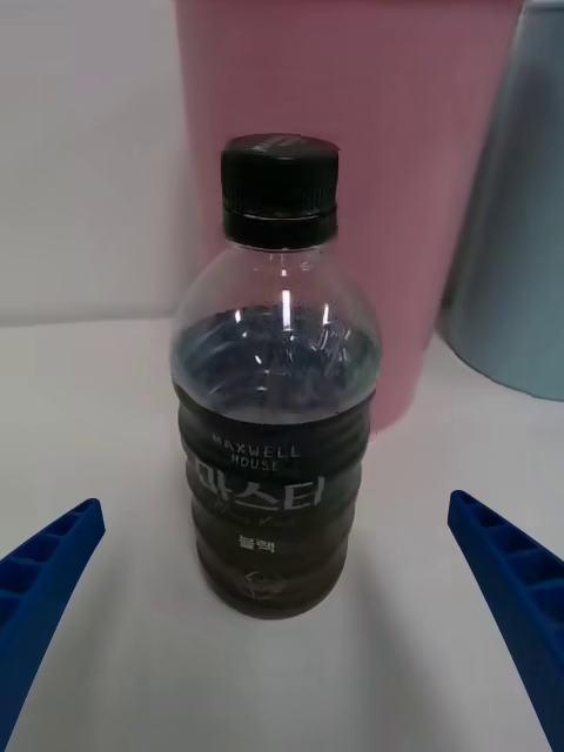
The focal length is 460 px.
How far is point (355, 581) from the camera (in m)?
0.215
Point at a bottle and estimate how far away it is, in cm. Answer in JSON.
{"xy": [275, 374], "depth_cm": 12.3}
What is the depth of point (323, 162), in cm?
11.0
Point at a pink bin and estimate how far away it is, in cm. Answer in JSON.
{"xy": [408, 108], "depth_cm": 18.0}
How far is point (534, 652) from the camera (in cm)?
9.6
